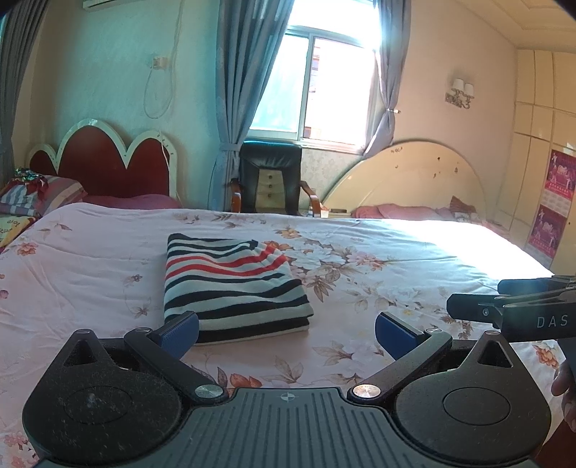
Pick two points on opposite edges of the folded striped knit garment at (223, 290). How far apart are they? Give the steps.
Real span ≈ 23.0 cm
Endpoints: (164, 287), (307, 295)
Apparent span = √((307 − 164)² + (295 − 287)²) = 143 px
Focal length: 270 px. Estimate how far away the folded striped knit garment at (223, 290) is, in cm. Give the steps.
Distance from the camera = focal length × real span ÷ apparent span = 270 × 23.0 ÷ 143 = 43.4 cm
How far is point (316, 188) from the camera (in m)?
2.117
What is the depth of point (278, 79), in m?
1.712
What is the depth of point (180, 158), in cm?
179.1
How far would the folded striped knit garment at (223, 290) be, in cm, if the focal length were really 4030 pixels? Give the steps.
Distance from the camera = focal length × real span ÷ apparent span = 4030 × 23.0 ÷ 143 = 648.2 cm
